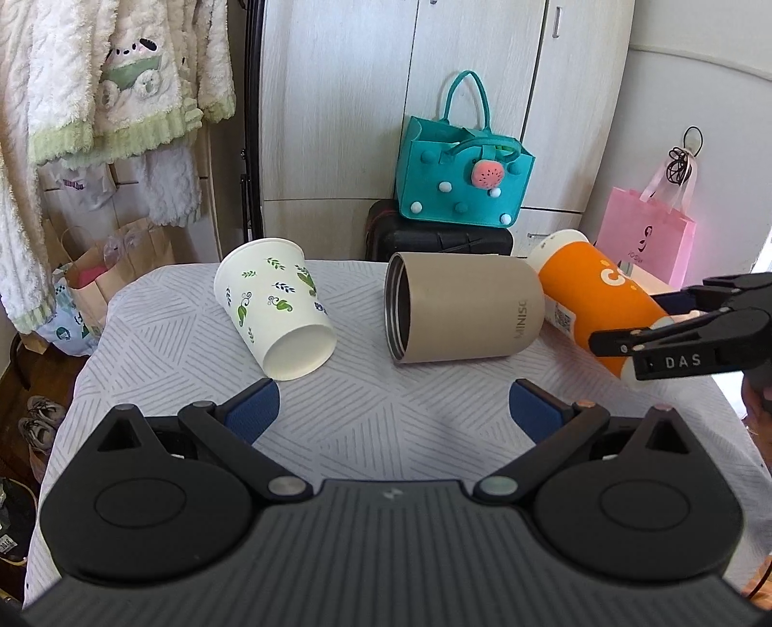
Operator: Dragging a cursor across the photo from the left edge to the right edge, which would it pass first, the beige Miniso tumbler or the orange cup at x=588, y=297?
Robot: The beige Miniso tumbler
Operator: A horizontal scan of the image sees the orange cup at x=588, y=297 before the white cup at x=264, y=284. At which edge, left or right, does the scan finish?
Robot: Left
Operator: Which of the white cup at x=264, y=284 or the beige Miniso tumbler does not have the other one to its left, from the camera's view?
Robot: The white cup
